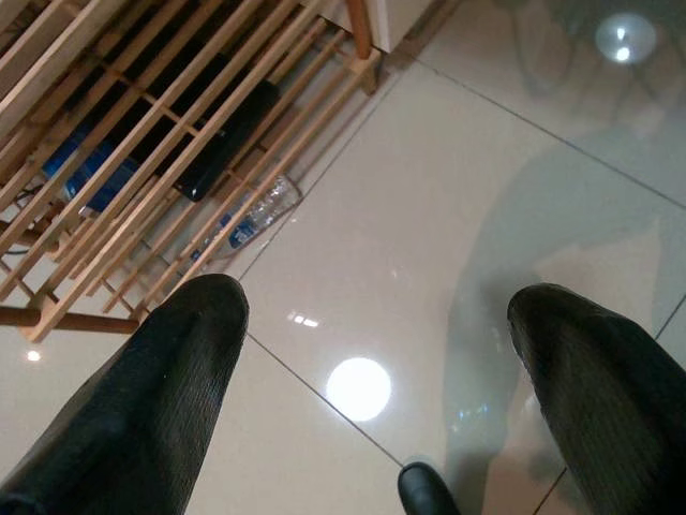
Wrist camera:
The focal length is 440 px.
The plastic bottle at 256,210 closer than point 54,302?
no
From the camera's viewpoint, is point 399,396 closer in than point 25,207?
no
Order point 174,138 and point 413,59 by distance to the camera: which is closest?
point 174,138
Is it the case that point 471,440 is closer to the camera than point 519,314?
no
